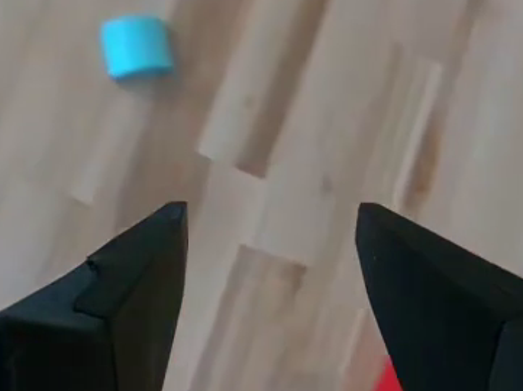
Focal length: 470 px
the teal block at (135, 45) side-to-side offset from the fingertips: 67 millimeters left
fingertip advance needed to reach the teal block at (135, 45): 164 millimeters
